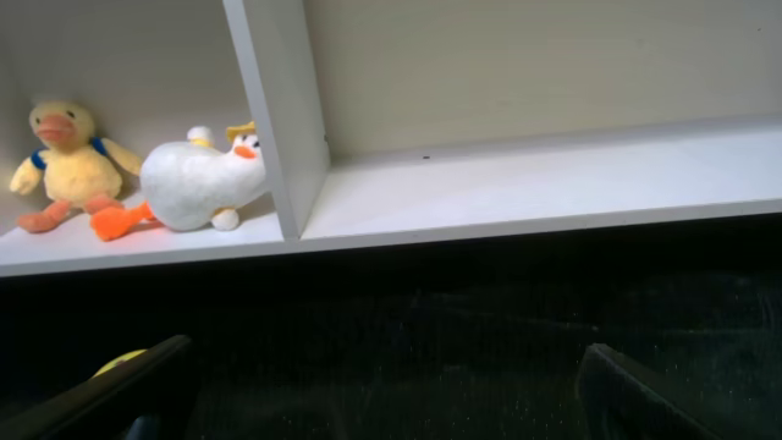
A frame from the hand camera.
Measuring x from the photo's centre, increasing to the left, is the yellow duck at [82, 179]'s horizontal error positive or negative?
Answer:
Positive.
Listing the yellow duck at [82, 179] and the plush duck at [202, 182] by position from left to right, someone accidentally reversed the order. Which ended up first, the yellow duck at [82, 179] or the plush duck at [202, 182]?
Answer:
The plush duck.
